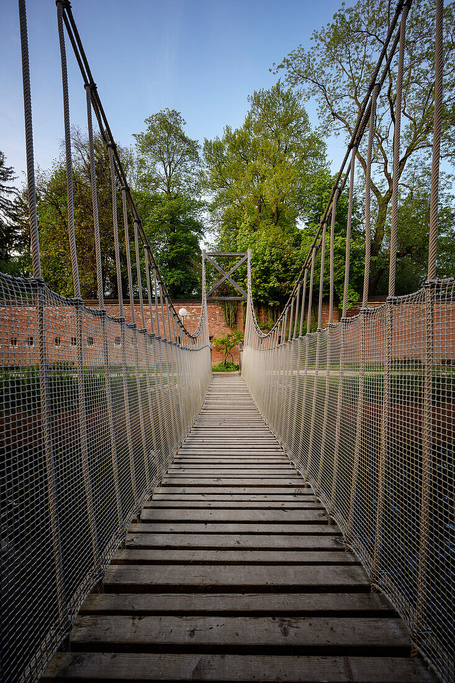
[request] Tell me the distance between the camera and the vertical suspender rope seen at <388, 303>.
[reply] 1.58 metres
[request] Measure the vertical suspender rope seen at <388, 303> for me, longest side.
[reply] 2.27 metres
